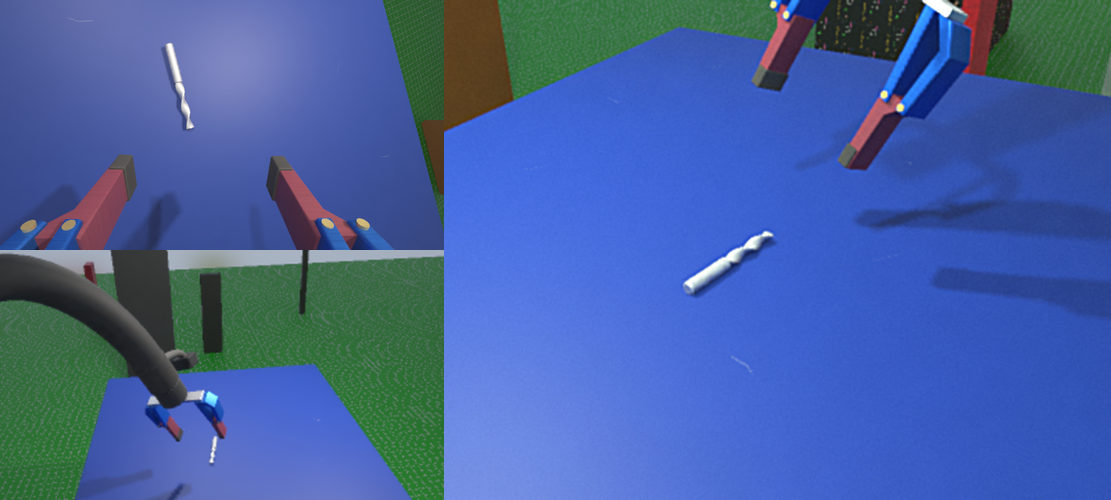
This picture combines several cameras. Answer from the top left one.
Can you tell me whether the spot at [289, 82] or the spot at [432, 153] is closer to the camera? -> The spot at [289, 82]
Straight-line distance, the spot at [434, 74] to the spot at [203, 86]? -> 193 cm
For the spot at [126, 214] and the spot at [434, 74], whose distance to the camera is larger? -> The spot at [434, 74]
